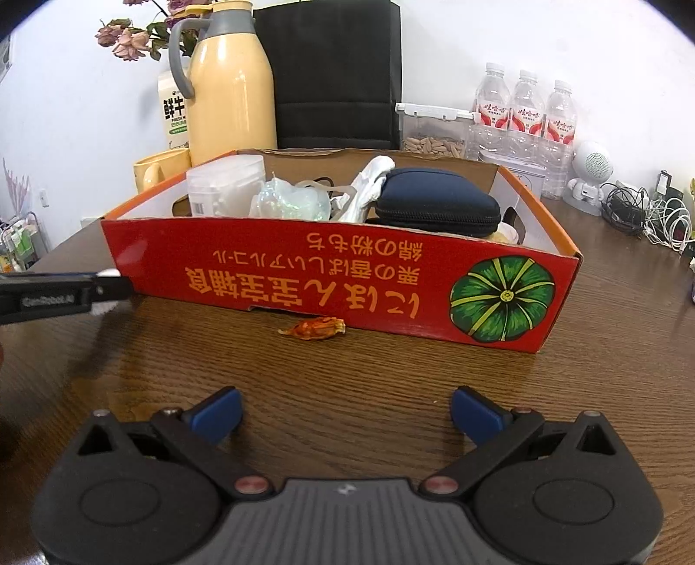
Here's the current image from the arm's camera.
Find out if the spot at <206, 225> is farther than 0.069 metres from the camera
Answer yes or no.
Yes.

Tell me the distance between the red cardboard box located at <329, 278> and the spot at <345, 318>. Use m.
Around 0.029 metres.

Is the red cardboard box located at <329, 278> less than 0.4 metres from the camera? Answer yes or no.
Yes.

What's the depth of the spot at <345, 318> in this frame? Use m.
Around 0.195 metres.

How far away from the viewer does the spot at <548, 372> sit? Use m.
Around 0.169 metres.

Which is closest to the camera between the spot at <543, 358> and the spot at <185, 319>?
The spot at <543, 358>.

